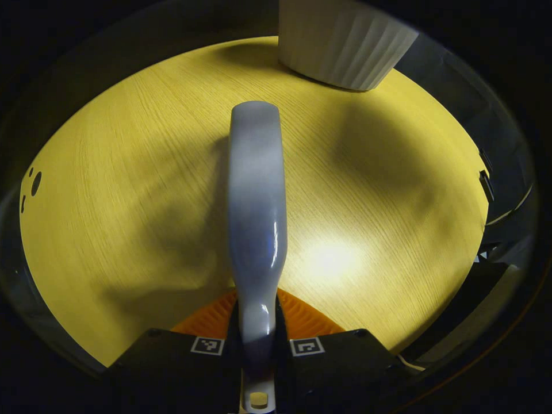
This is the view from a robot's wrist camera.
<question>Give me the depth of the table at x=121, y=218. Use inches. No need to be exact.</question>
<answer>5 in</answer>
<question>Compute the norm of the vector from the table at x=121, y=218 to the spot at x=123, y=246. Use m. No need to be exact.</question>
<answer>0.03 m</answer>
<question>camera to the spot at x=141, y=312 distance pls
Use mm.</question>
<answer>113 mm</answer>
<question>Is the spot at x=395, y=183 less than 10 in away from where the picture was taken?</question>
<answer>yes</answer>
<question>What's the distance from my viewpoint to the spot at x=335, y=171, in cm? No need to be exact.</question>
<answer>17 cm</answer>
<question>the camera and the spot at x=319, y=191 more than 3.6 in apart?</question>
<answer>yes</answer>
